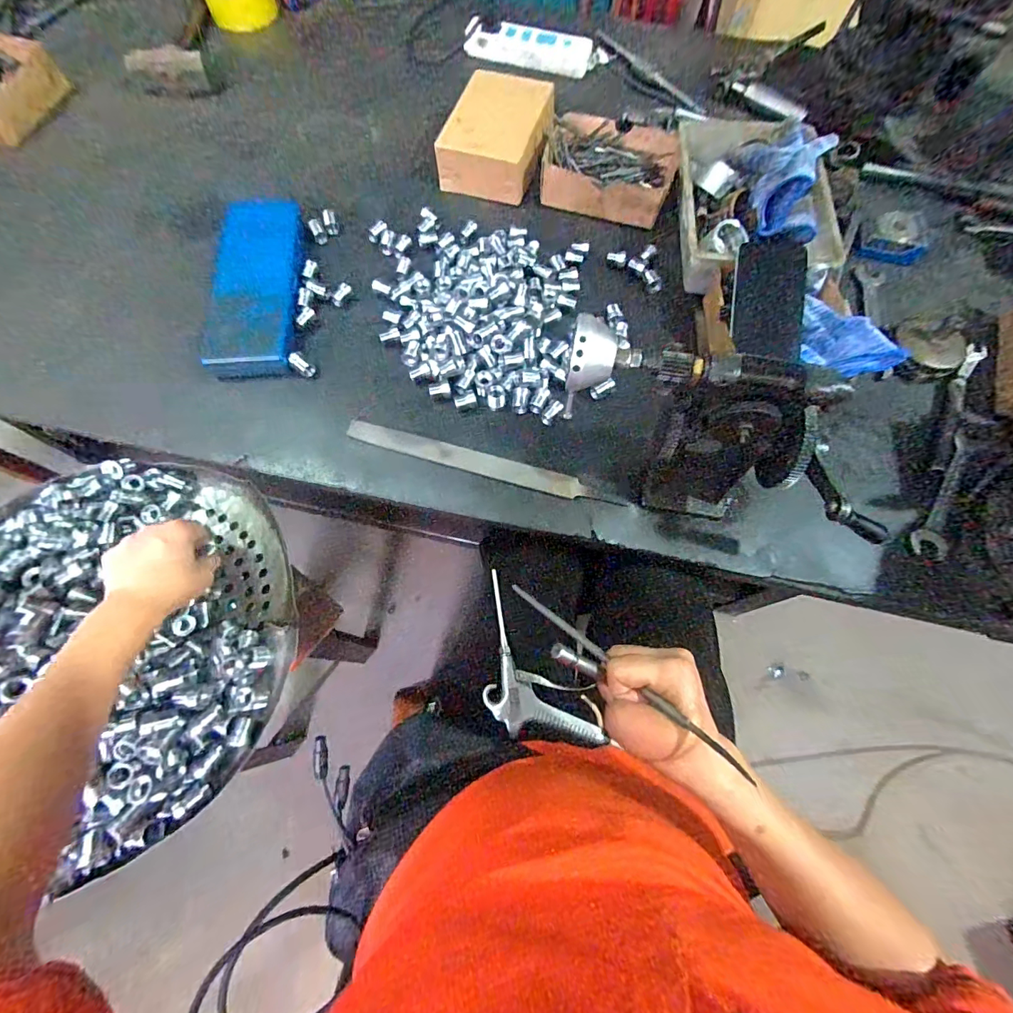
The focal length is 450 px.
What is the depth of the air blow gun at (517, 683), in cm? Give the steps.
Opposite edges: (492, 582), (610, 741)
Physical span ≈ 20.3 cm
Span in pixels = sqrt((610 - 492)^2 + (741 - 582)^2) = 198 px
Depth = focal length * physical span / span in pixels = 450 * 20.3 / 198 = 46.1 cm
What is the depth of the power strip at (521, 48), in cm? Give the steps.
Opposite edges: (464, 35), (593, 60)
Physical span ≈ 21.1 cm
Span in pixels = sqrt((593 - 464)^2 + (60 - 35)^2) = 131 px
Depth = focal length * physical span / span in pixels = 450 * 21.1 / 131 = 72.5 cm
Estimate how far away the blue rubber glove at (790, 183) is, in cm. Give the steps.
Opposite edges: (801, 123), (801, 243)
Physical span ≈ 14.4 cm
Span in pixels = 243 - 123 = 120 px
Depth = focal length * physical span / span in pixels = 450 * 14.4 / 120 = 54.0 cm
